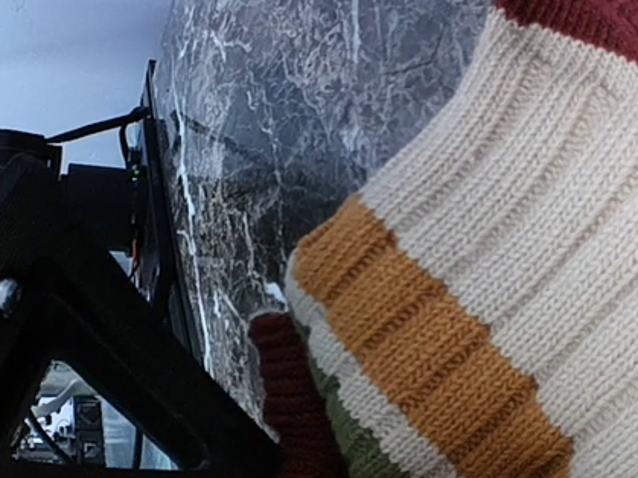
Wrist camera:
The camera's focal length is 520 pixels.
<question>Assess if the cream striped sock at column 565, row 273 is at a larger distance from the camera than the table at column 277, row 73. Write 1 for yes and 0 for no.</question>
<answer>0</answer>
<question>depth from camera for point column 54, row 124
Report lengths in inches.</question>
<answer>21.6 inches</answer>
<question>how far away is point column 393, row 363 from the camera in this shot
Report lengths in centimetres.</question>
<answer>7.8 centimetres</answer>
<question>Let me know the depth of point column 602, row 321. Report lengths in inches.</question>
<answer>2.3 inches</answer>
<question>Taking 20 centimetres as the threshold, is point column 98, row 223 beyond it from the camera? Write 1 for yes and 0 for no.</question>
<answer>1</answer>
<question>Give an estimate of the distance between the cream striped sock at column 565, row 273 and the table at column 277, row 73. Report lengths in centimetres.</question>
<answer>13.4 centimetres</answer>
